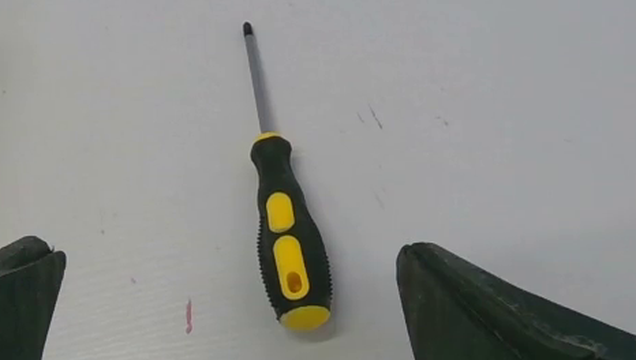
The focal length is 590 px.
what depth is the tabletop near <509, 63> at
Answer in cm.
34.3 centimetres.
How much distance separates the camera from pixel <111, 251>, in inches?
11.0 inches.
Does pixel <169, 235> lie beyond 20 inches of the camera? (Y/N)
N.
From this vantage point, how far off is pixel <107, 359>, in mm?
250 millimetres.
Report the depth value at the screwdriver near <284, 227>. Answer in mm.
256 millimetres.
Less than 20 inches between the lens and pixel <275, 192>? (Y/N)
Y.
